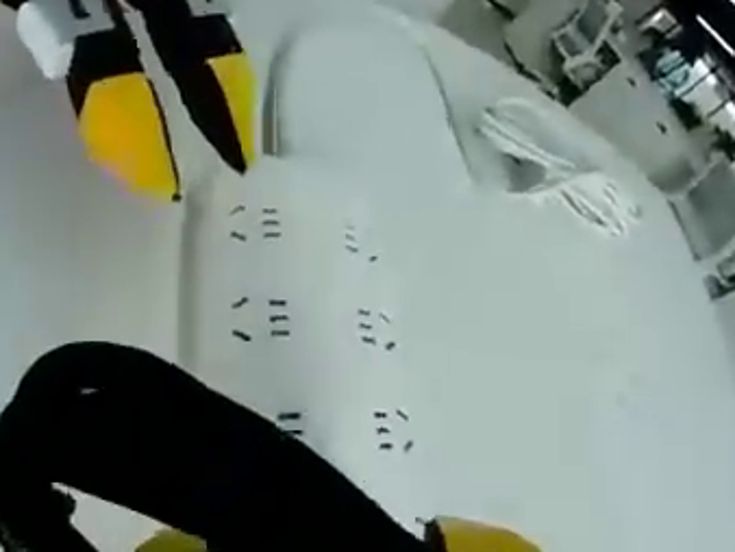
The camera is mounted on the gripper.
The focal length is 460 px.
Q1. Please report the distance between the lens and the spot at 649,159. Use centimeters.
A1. 215.6 centimeters

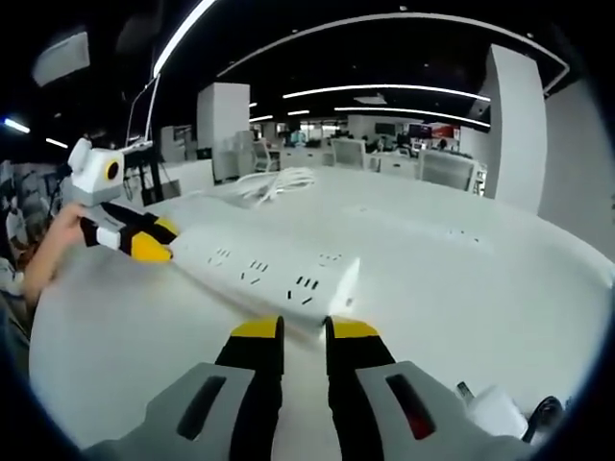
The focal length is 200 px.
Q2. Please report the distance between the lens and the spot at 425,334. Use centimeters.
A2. 12.4 centimeters

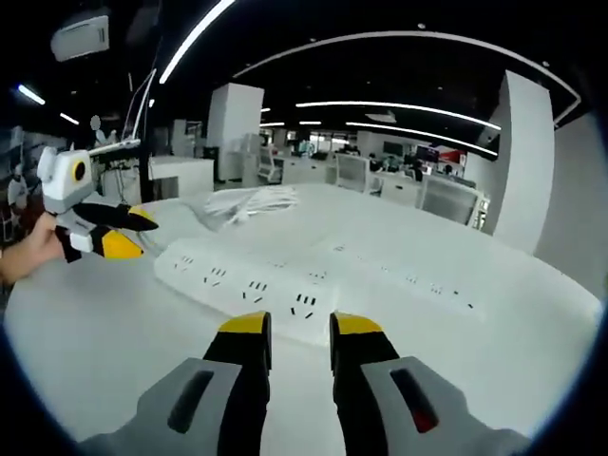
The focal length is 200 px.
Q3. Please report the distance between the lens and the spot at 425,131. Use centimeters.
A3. 391.0 centimeters

